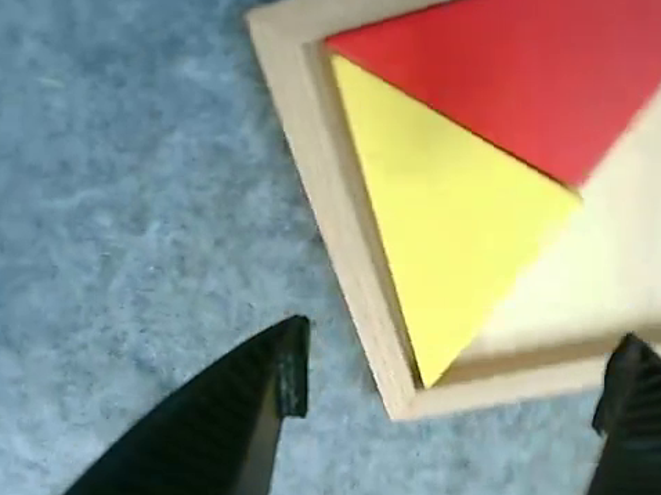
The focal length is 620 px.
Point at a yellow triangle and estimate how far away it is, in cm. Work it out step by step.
Pixel: (450, 206)
Endpoints: (376, 222), (543, 174)
Span in pixels = √((543 − 376)² + (222 − 174)²) = 174 px
True span ≈ 4.1 cm
Depth = focal length × true span / span in pixels = 620 × 4.1 / 174 = 14.6 cm
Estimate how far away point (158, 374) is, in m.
0.19
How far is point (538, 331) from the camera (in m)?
0.17
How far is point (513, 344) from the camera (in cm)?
17.6
